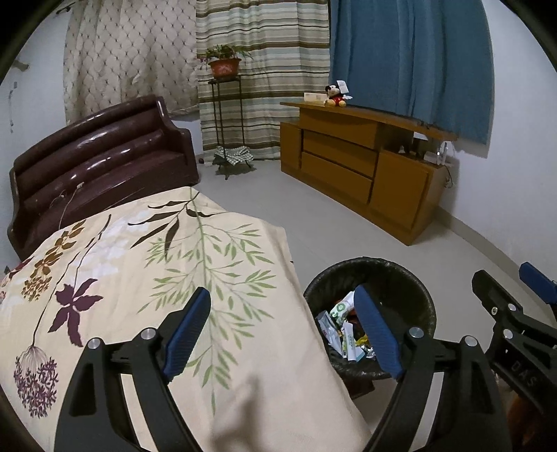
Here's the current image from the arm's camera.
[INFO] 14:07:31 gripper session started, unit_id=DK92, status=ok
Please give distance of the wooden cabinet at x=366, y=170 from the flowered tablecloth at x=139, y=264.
1.26 m.
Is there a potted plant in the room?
Yes, there is.
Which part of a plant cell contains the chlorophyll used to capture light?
The chloroplasts contain the chlorophyll.
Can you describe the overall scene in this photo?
It shows a room with a large surface covered in a leaf-and-flower print, with a dark padded piece behind it. Wooden furniture, a potted plant on a stand and long curtains are further back. Black gripper parts reach in at the bottom and right edges.
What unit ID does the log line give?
The unit ID is DK92.
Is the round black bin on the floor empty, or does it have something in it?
It has some litter in it, such as wrappers or packaging.
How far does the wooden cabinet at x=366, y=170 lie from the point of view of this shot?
1.20 m.
